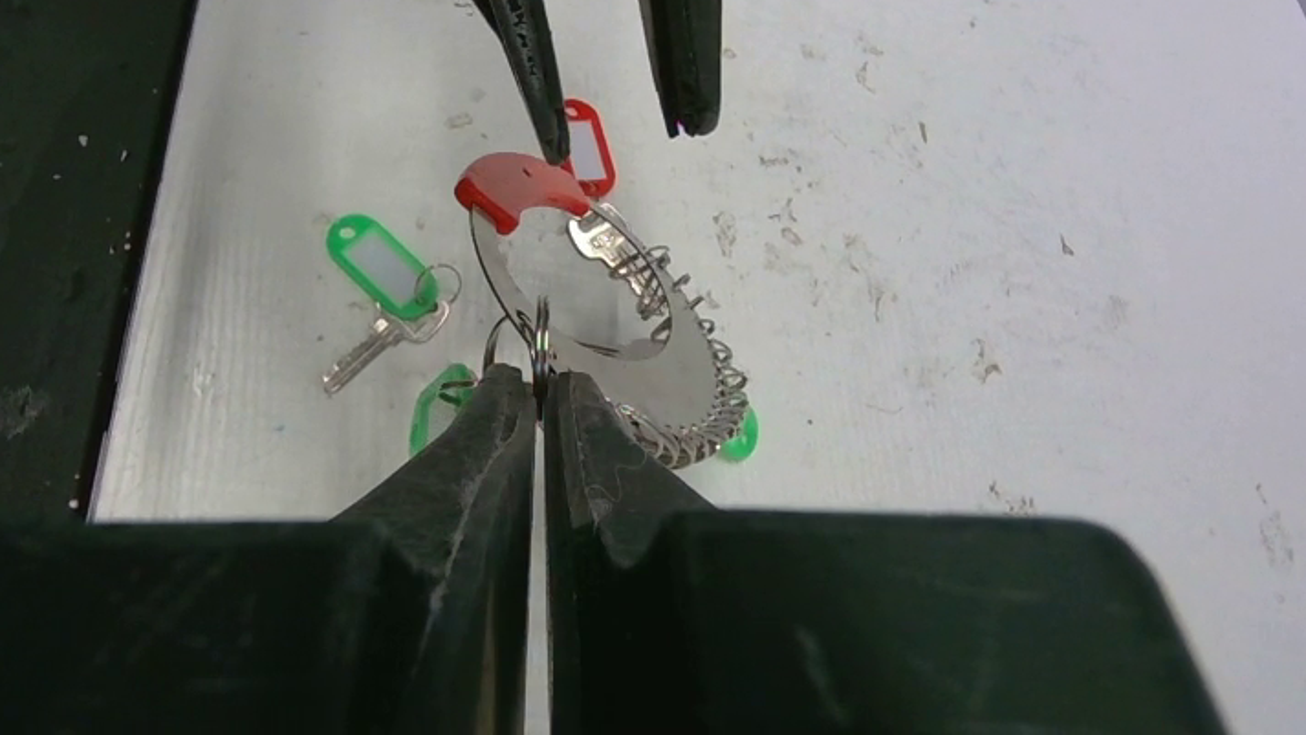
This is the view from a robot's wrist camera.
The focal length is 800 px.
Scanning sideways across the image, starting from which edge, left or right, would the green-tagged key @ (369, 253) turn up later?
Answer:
right
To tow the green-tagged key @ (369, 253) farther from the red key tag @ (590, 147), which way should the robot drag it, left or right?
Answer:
left
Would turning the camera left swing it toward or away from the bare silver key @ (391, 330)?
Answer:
toward
